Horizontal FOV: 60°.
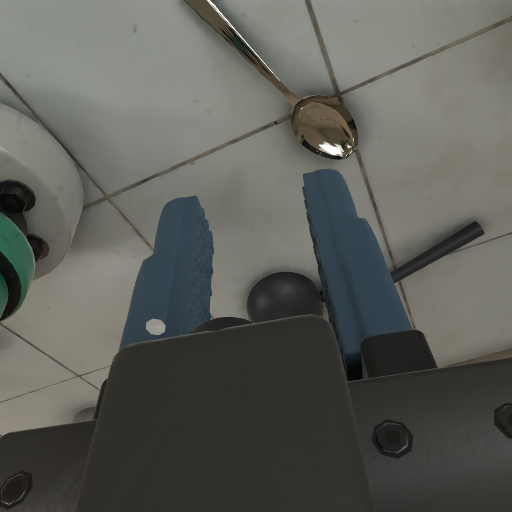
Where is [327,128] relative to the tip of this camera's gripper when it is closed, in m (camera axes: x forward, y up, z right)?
(0.200, 0.081, 0.053)

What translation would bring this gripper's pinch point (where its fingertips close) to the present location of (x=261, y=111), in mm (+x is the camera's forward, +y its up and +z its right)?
(191, 90, 4)

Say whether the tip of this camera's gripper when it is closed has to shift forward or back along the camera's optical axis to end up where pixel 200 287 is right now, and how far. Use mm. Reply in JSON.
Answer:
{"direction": "back", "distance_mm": 21}

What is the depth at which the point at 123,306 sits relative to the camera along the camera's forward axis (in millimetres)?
458

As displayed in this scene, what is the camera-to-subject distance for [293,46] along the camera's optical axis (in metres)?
0.288

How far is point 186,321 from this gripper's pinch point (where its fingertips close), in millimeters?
47

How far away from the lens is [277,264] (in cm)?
43.0

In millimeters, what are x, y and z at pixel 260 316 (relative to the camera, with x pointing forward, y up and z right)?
(436, -59, 4)

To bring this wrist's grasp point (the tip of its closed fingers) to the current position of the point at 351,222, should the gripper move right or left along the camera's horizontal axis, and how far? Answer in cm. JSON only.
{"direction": "right", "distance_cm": 2.1}

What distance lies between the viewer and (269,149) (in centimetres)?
34.0

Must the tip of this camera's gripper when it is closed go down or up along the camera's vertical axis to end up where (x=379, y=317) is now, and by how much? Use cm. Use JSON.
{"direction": "down", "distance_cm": 2.4}

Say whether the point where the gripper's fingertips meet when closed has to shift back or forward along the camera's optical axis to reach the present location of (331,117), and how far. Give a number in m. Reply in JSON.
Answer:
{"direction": "forward", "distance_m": 0.195}

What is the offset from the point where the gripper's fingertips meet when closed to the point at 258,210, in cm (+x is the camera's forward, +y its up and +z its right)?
(25.4, 2.6, 0.2)

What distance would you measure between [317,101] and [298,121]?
19 mm

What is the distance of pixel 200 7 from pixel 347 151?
14.2cm

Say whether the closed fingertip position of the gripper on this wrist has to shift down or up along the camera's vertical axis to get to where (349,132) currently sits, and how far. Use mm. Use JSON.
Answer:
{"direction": "up", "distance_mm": 77}

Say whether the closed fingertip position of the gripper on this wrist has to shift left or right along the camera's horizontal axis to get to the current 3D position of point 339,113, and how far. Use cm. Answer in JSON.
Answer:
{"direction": "right", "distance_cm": 6.0}

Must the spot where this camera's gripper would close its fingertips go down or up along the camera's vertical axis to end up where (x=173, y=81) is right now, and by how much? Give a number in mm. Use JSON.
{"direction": "up", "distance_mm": 104}

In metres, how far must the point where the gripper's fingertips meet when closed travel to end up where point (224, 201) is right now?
0.248
